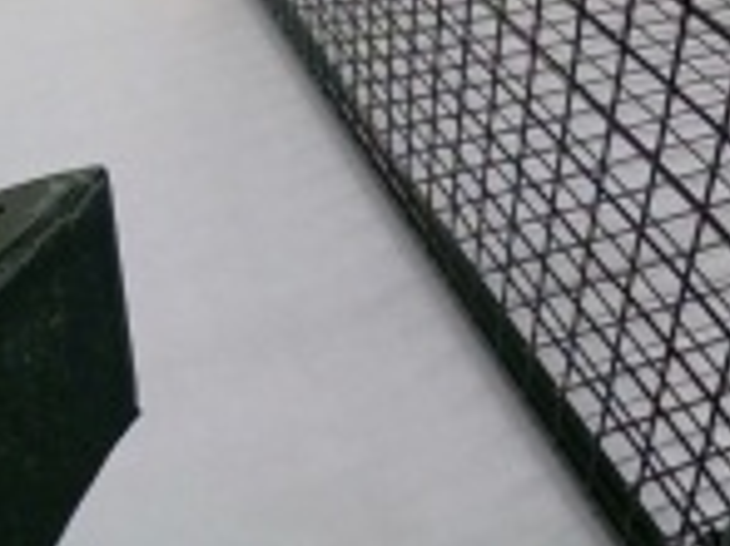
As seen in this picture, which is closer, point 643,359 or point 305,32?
point 643,359

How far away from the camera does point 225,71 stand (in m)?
0.33

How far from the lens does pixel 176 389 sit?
0.763 ft

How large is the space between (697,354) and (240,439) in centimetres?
10.0

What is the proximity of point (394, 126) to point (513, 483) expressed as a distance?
0.389 ft

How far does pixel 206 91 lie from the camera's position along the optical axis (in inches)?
12.65

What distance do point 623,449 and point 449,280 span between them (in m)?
0.06

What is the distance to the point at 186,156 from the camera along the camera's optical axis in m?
0.30

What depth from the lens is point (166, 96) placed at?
318mm

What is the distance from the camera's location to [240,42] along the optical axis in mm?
343

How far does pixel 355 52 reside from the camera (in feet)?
1.08

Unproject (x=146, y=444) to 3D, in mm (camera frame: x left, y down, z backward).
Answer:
(41, 33, -221)

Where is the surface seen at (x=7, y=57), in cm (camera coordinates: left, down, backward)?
(10.5, -6.6, -33.8)

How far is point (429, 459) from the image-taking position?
214 millimetres

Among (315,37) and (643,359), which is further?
(315,37)

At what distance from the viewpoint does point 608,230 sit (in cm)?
27.0

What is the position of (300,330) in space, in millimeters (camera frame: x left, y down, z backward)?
(13, 12, -244)

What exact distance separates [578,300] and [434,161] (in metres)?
0.08

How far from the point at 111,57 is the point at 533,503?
7.97 inches

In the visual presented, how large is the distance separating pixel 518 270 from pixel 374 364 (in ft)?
0.14
